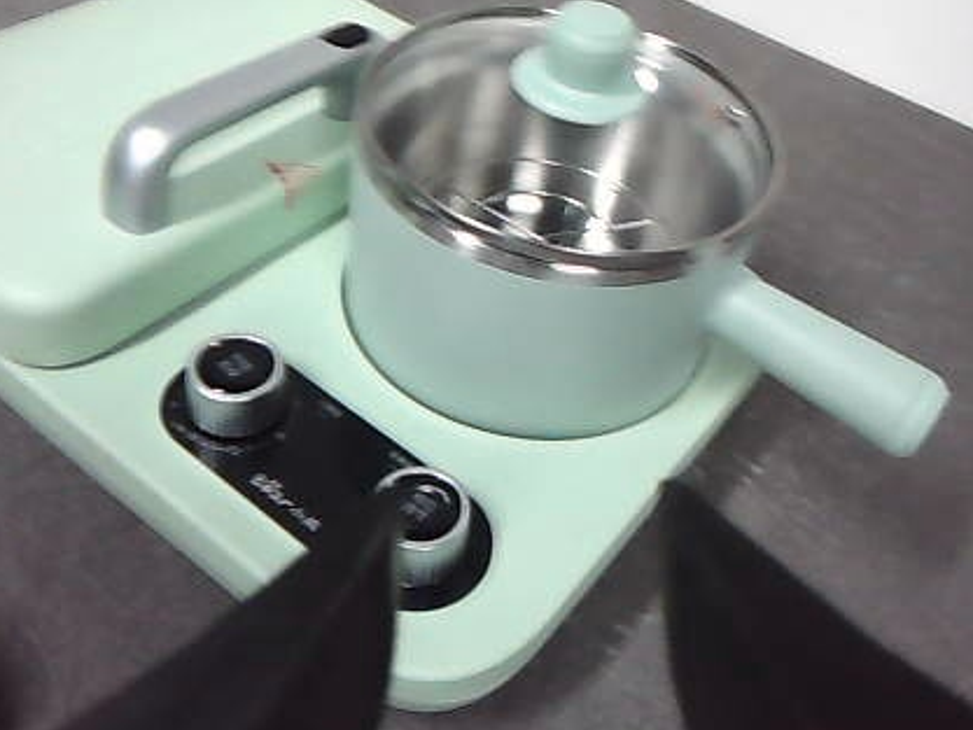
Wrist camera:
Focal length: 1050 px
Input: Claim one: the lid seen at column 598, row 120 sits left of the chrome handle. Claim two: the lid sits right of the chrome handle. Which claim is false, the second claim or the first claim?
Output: the first claim
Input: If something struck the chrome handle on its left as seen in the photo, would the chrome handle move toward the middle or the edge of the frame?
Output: the middle
